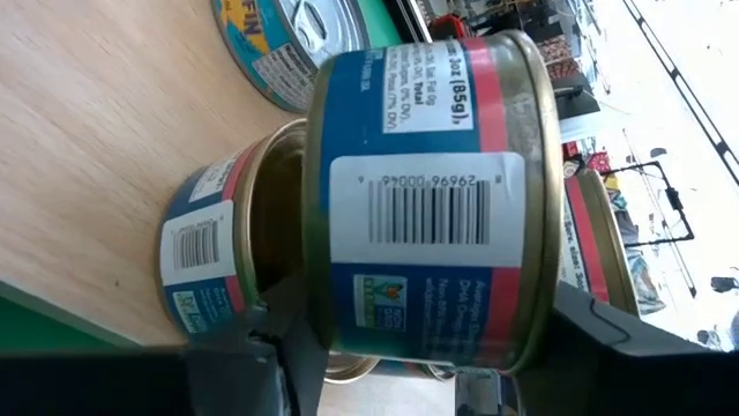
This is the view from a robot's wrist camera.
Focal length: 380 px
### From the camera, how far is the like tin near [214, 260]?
97 mm

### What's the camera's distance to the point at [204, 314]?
103 mm

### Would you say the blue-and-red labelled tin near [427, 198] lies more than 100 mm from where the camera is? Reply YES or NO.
NO

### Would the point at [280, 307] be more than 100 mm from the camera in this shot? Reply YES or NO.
NO

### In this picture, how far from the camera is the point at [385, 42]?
475 mm

